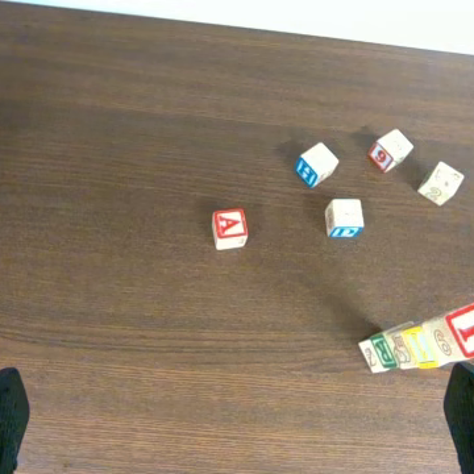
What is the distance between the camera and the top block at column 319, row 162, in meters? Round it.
Its depth is about 0.45 m.

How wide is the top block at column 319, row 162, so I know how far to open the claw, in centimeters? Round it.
Around 4 cm across.

